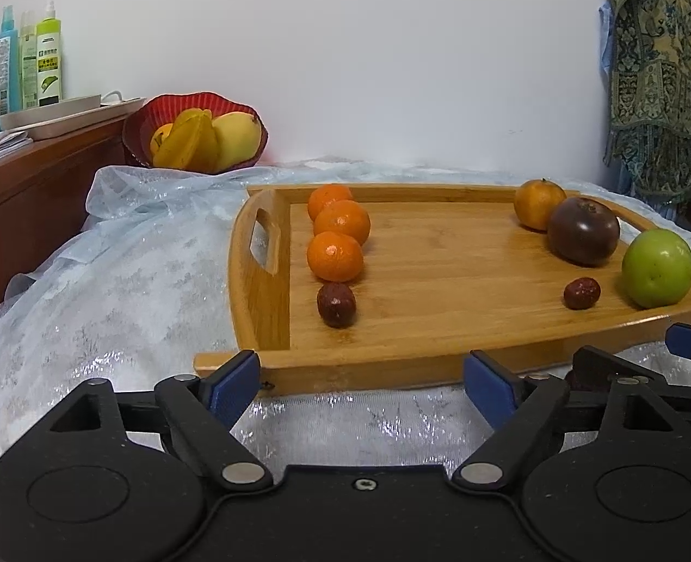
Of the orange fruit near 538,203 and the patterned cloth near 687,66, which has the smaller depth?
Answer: orange fruit
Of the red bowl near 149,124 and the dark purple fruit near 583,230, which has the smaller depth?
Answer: dark purple fruit
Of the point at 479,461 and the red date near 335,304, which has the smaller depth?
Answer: point at 479,461
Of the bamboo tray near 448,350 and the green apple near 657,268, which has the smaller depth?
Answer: bamboo tray
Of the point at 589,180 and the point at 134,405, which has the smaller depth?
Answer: point at 134,405
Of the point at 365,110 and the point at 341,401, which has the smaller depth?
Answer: point at 341,401
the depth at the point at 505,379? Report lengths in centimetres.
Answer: 10.8
